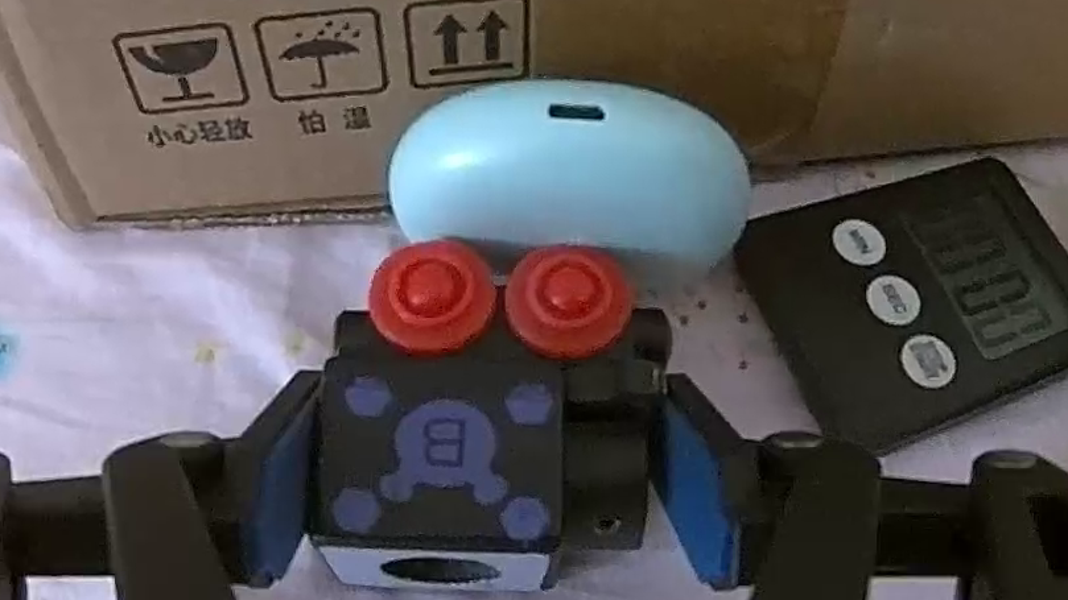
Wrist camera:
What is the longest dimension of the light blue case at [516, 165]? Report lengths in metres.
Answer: It comes to about 0.057 m.
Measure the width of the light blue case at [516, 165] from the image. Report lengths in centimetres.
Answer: About 2.5 cm, judging by the image.
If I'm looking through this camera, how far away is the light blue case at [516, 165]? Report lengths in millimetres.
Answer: Roughly 145 mm from the viewpoint.
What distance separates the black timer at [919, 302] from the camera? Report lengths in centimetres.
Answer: 16.9 cm or so.
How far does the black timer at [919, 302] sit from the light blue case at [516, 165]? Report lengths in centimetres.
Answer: Roughly 8.3 cm in a straight line.
